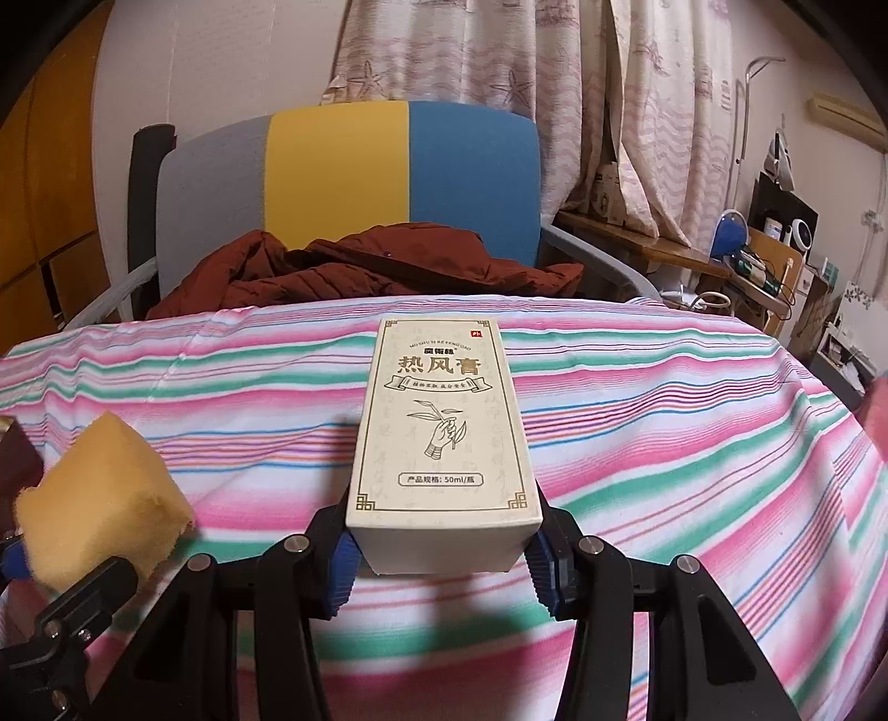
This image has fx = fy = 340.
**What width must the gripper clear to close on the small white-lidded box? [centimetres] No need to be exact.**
around 5 cm

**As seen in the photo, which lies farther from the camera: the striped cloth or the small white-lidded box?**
the striped cloth

